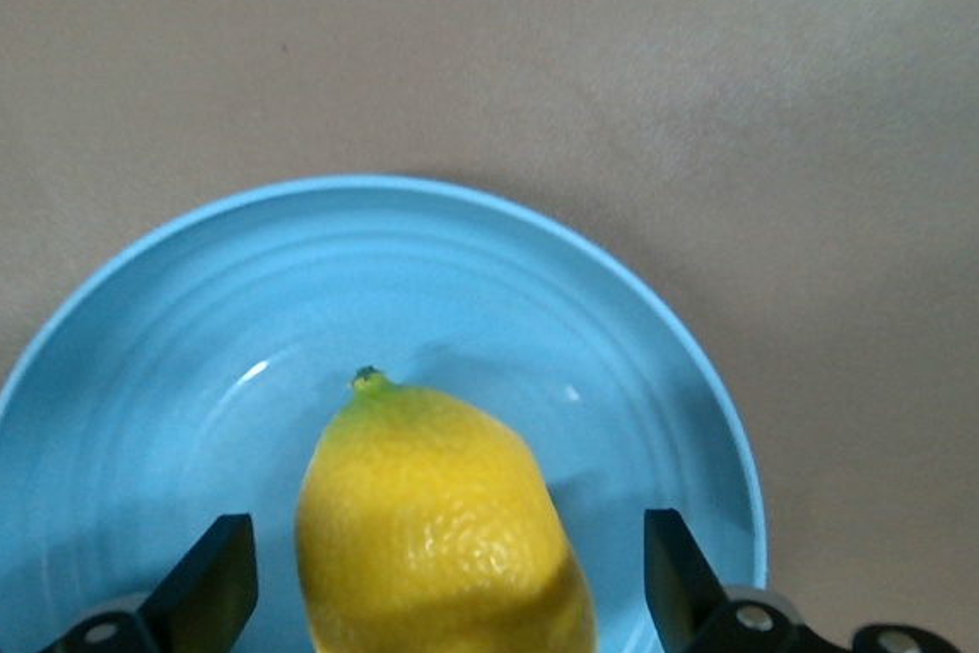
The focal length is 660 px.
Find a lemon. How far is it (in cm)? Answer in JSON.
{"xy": [438, 549], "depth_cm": 11.9}
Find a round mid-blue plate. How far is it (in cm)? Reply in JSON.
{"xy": [115, 380], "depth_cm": 15.7}
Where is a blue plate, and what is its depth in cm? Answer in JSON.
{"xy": [149, 380], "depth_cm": 16.1}
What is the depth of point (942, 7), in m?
0.174
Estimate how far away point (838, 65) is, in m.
0.175
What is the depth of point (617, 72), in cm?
17.3
